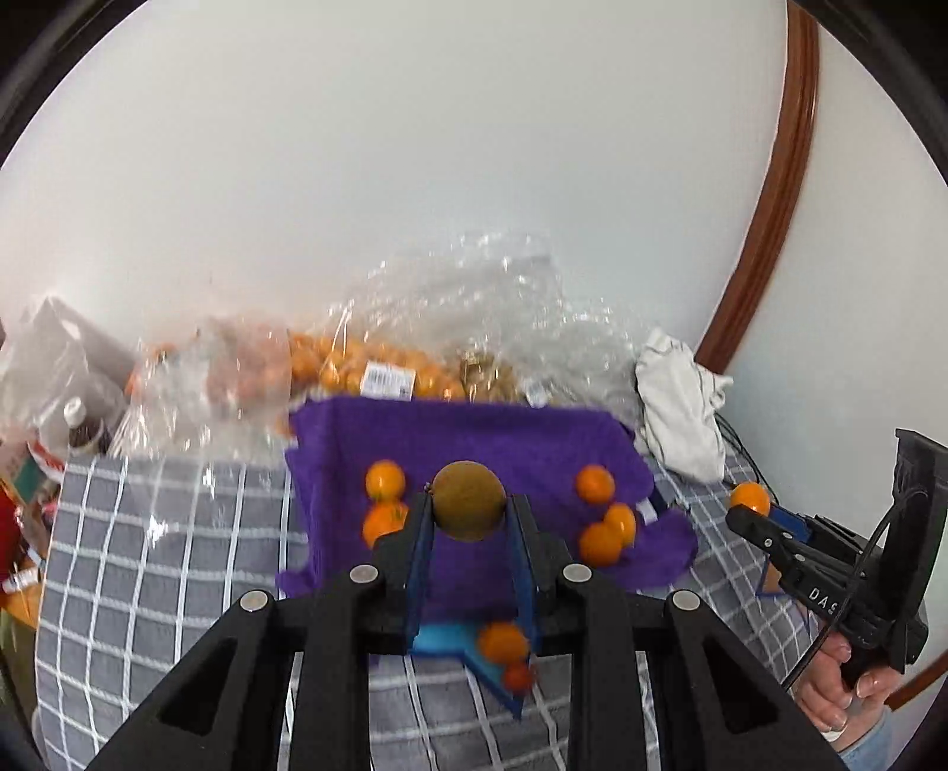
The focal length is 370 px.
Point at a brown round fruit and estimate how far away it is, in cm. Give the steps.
Pixel: (468, 500)
Opposite edges: (461, 461), (478, 540)
Apparent size = √((478 − 461)² + (540 − 461)²) = 81 px
Physical size ≈ 2.7 cm
Depth = focal length × physical size / apparent size = 370 × 2.7 / 81 = 12.3 cm
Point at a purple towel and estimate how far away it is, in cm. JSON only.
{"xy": [474, 433], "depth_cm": 38.0}
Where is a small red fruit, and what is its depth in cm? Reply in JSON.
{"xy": [519, 676], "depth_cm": 19.5}
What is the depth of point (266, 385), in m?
0.32
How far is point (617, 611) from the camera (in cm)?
6.3
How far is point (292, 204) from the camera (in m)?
0.33
